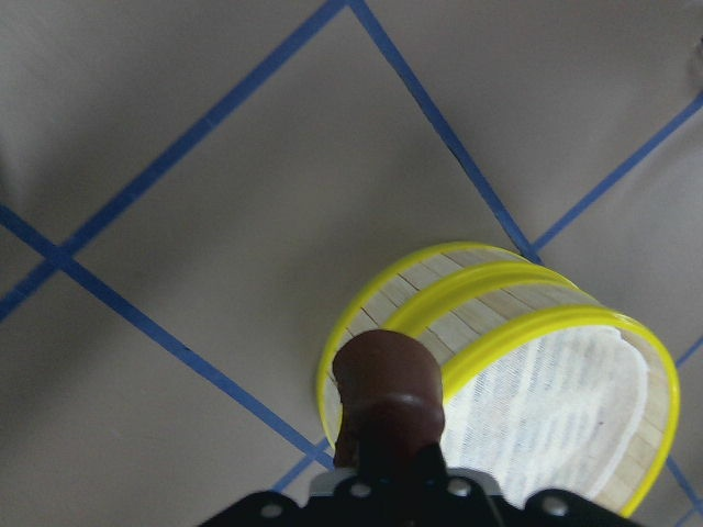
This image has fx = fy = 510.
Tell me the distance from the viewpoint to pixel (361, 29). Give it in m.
around 0.312 metres
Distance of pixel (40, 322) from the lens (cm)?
around 30.1 centimetres
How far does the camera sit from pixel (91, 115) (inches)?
around 10.8 inches
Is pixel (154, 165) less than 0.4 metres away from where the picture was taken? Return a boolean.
true
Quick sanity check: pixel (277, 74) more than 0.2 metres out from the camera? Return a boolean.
true
